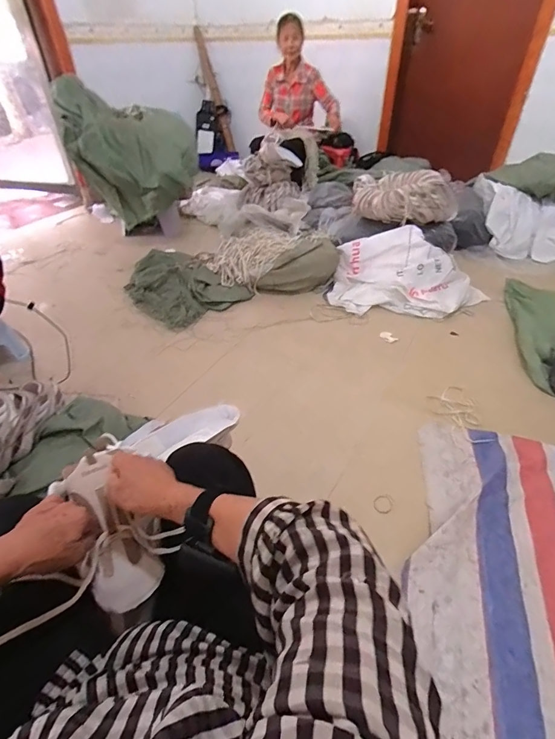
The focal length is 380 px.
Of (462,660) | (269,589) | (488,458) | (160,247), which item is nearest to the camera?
(269,589)

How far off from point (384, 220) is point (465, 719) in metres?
2.034

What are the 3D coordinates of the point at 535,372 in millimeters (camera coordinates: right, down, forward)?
(935, 12, 1384)

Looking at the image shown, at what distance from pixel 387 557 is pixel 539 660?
0.327 m

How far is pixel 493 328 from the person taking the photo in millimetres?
1610

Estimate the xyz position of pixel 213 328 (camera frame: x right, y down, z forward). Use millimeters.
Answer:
(-287, -184, 1725)

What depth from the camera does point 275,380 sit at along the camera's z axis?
1.344m

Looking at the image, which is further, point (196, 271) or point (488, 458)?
point (196, 271)

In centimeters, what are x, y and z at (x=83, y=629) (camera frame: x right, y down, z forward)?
(-23.3, 31.2, 45.9)

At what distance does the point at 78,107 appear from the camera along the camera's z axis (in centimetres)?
214.4

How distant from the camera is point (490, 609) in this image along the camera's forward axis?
0.810m

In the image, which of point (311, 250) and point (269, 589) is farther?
point (311, 250)

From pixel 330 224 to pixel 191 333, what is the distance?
3.768ft

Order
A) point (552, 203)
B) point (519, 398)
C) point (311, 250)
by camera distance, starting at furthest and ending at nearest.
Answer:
point (552, 203) > point (311, 250) > point (519, 398)

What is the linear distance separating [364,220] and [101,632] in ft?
7.270

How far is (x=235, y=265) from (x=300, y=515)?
1.791 meters

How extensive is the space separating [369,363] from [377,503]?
1.873 feet

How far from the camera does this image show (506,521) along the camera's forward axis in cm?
95.0

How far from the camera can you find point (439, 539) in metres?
0.925

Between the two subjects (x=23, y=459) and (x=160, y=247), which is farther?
(x=160, y=247)

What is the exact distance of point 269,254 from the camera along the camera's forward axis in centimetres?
184.0

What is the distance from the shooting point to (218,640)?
0.403 m

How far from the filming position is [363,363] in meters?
1.430
